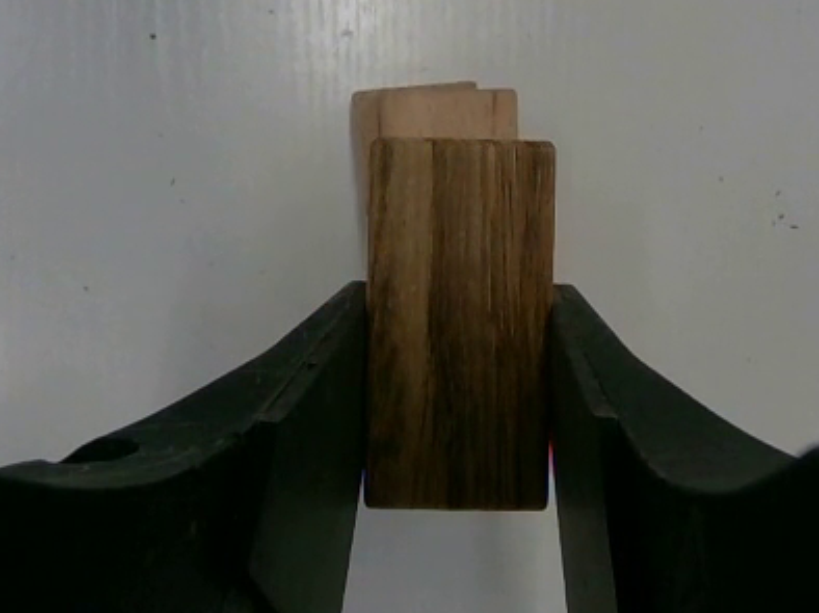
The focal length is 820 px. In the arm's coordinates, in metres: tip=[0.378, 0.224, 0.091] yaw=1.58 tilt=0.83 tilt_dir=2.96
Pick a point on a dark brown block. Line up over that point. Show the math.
Dark brown block: at (458, 208)
Where the gripper would land: (460, 302)
Offset right in the image ≈ -0.004 m
Offset up in the image ≈ 0.018 m
Image right, in the arm's axes = (cos(yaw), sin(yaw)) = (cos(1.58), sin(1.58)) = (-0.009, 1.000)
Image up, in the arm's axes = (-sin(yaw), cos(yaw)) = (-1.000, -0.009)
Move = offset right × image right + offset up × image up = -0.004 × (-0.009, 1.000) + 0.018 × (-1.000, -0.009) = (-0.018, -0.004) m
New position = tip + move = (0.378, 0.224) + (-0.018, -0.004) = (0.360, 0.220) m
Length of the move = √((-0.018)² + (-0.004)²) = 0.018 m
Lined up to begin with (within 0.02 m)? 0.018 < 0.02, so yes
